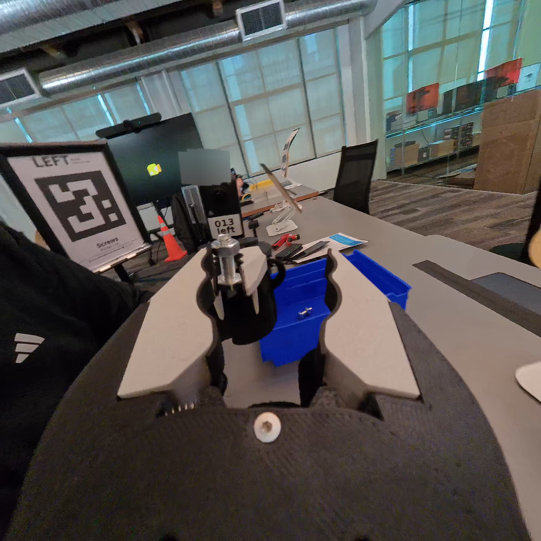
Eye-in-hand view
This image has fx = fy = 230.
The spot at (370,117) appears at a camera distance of 456 centimetres.
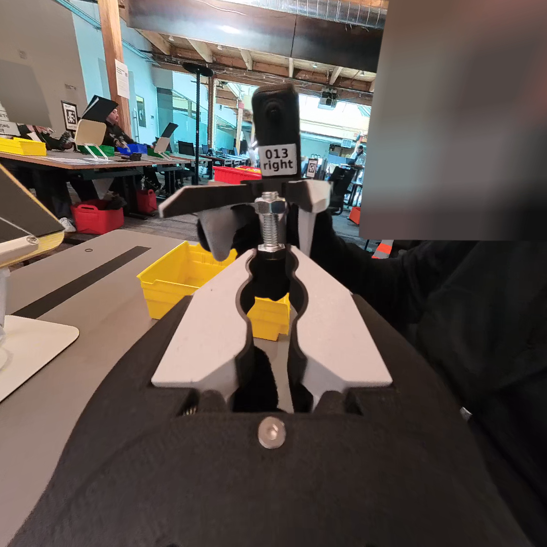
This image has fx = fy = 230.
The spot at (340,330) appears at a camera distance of 8 centimetres.
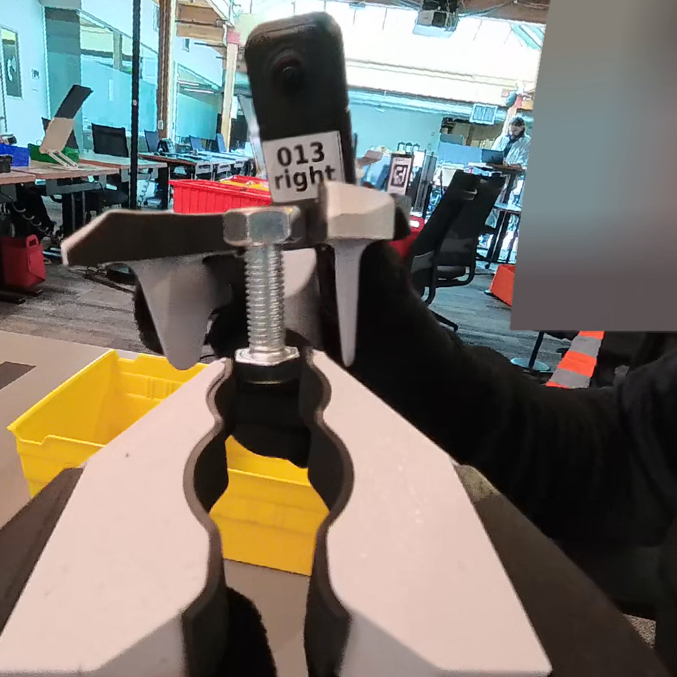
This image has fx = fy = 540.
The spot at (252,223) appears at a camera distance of 13 centimetres.
